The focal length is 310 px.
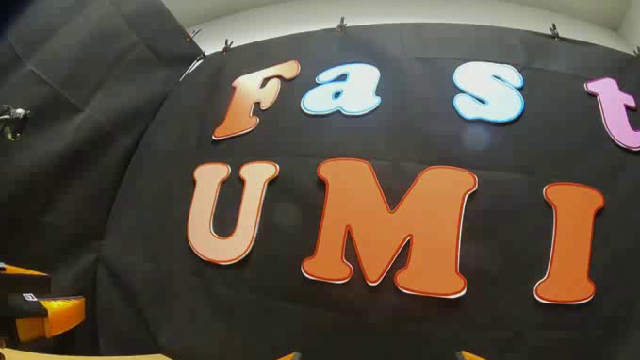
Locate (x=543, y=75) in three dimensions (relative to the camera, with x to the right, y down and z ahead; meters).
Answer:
(0.625, -0.390, 0.675)

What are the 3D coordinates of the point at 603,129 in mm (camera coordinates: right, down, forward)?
(727, -199, 535)

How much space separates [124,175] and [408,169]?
950 mm

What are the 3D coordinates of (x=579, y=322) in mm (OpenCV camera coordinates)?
(516, 313, 379)

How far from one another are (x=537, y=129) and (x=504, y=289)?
453 millimetres

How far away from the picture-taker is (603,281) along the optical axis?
0.389 m

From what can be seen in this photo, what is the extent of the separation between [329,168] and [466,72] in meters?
0.515

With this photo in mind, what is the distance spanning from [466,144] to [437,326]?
0.465 metres

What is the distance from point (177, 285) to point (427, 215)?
66.6cm

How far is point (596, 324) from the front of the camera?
1.173 ft

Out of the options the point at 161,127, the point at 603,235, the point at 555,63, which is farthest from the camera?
the point at 161,127

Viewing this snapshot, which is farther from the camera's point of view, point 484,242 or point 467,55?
point 467,55

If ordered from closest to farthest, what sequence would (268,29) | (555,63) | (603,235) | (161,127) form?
(603,235) < (555,63) < (161,127) < (268,29)

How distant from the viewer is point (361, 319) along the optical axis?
21.77 inches

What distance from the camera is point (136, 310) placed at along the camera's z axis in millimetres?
679

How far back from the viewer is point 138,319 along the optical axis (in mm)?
673

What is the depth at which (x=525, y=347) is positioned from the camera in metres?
0.409

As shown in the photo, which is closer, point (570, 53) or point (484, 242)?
point (484, 242)

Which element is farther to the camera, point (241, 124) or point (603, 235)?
point (241, 124)

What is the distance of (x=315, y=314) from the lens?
58.9 centimetres

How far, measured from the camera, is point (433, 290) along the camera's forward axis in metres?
0.523

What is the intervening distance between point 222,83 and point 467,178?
941 mm

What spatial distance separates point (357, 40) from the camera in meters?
1.001
